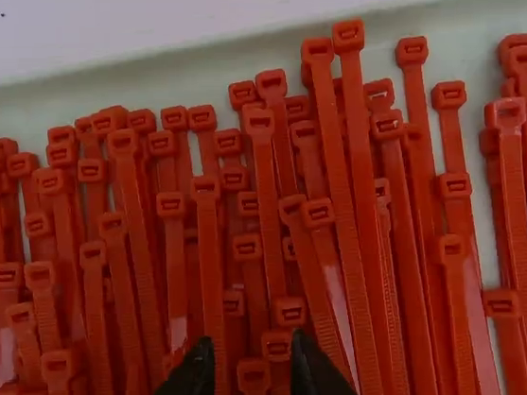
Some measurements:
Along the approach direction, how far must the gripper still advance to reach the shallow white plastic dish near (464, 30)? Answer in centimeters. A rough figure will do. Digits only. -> 7
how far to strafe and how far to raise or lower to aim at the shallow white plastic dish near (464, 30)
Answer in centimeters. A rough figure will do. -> 7 to the right / 8 up
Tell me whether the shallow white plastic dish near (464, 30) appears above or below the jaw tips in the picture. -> above
